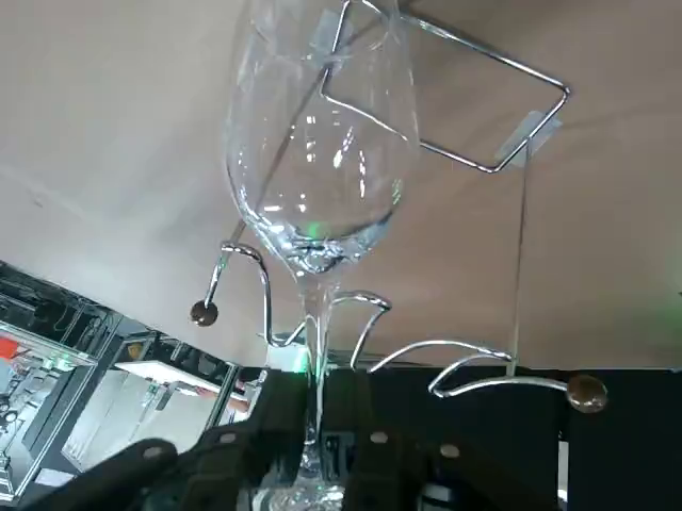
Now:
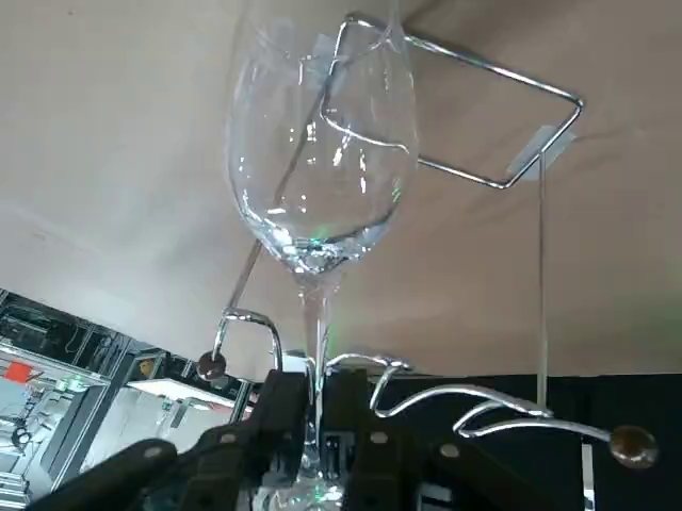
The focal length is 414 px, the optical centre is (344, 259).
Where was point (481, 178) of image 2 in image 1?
[472, 161]
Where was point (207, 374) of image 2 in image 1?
[199, 321]
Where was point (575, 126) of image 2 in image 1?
[561, 113]
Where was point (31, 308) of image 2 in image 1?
[21, 284]
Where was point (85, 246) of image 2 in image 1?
[83, 216]
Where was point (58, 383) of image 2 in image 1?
[44, 362]
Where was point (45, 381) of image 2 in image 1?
[31, 359]
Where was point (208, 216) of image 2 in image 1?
[206, 189]
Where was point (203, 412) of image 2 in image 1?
[189, 397]
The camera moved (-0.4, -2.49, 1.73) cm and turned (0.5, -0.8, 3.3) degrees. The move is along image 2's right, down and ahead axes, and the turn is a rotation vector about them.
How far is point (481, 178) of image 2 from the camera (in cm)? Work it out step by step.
Same point in image 1: (472, 161)
Lens distortion: small
Corrected for the turn = (472, 161) rotated by (-0.5, 0.8, -3.3) degrees = (472, 157)
Parallax in y = 157 - 178 = -21 px
Pixels from centre = 157 - 259 = -102 px
Depth = (focal length * move down - pixels from centre * move ahead) / parallax = (414 * (-2.49) - (-102) * 1.73) / (-21) = (-1030.86 - (-176.46)) / (-21) = -854.4 / (-21) = 40.7 cm
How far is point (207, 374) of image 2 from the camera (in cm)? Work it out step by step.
Same point in image 1: (199, 321)
Lens distortion: small
Corrected for the turn = (199, 321) rotated by (-0.5, 0.8, -3.3) degrees = (209, 332)
Parallax in y = 332 - 374 = -42 px
Pixels from centre = 332 - 259 = 73 px
Depth = (focal length * move down - pixels from centre * move ahead) / parallax = (414 * (-2.49) - 73 * 1.73) / (-42) = (-1030.86 - 126.29) / (-42) = -1157.15 / (-42) = 27.6 cm
